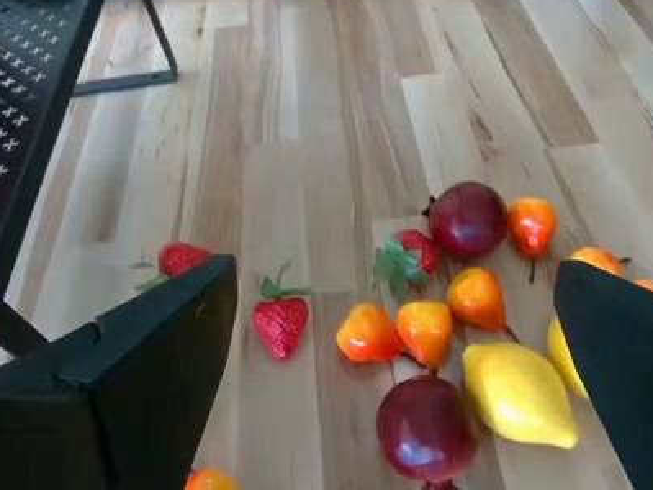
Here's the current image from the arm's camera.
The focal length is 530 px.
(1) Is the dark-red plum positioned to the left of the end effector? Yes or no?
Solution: no
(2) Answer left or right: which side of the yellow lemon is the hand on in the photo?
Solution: left
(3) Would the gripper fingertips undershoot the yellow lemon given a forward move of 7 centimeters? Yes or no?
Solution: yes
